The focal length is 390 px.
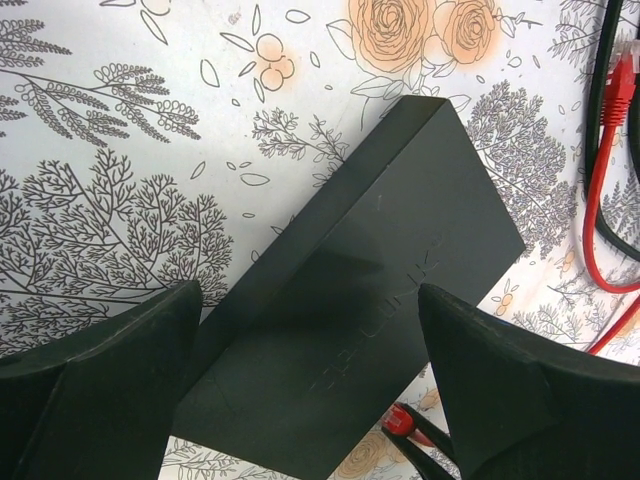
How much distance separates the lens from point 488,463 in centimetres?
9.0

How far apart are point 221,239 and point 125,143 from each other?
0.047 metres

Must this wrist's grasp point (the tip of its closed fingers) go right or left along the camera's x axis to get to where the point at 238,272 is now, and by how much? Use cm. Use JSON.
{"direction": "left", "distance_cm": 2.8}

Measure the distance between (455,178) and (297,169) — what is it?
6.4 cm

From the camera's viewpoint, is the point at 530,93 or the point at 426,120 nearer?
the point at 426,120

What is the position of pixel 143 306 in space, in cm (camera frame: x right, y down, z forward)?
(-4.9, 1.8, 11.3)

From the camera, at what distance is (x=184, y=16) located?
11.8 centimetres

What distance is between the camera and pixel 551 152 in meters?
0.219

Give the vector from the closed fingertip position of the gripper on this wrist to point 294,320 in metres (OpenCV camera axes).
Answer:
(-0.005, 0.011, -0.001)

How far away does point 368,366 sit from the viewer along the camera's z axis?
0.175 metres

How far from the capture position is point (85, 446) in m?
0.075

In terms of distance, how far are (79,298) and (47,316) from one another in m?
0.011

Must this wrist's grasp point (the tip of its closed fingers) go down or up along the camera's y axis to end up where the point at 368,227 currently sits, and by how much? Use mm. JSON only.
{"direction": "up", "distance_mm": 24}

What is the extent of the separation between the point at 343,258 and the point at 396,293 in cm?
3.4

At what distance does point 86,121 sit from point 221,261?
0.065m

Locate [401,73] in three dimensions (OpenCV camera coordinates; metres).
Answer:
(0.036, -0.069, 0.158)

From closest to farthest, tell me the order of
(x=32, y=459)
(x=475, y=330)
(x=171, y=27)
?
1. (x=32, y=459)
2. (x=475, y=330)
3. (x=171, y=27)

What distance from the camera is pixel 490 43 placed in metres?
0.173

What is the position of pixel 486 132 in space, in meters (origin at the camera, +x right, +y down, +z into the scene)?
(0.085, -0.054, 0.191)

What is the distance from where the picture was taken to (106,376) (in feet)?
0.269

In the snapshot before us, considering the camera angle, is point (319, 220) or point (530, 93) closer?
point (319, 220)

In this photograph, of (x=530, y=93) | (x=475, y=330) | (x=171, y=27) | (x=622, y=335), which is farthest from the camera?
(x=622, y=335)

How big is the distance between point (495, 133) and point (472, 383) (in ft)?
0.460

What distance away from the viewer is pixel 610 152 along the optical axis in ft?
0.728

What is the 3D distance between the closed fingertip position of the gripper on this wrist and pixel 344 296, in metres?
0.015

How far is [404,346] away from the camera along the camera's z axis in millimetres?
181

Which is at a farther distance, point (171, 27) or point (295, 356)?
point (295, 356)
